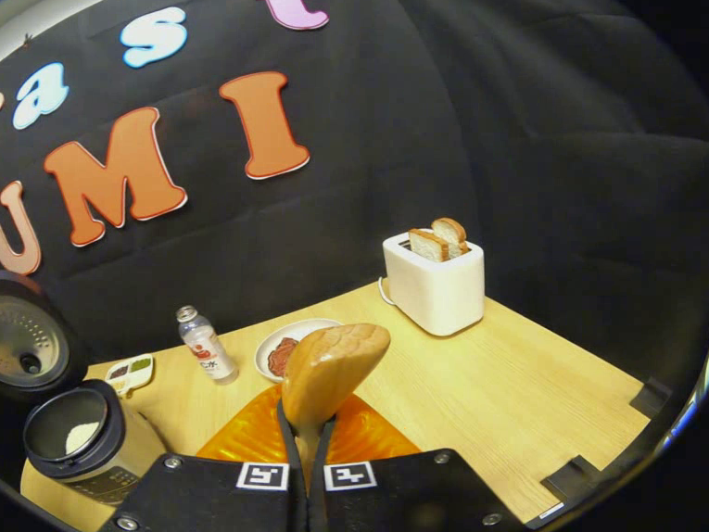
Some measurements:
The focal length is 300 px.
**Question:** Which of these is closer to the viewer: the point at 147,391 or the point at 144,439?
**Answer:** The point at 144,439

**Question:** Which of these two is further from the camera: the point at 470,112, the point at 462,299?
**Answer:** The point at 470,112

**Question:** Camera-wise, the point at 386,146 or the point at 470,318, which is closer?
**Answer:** The point at 470,318

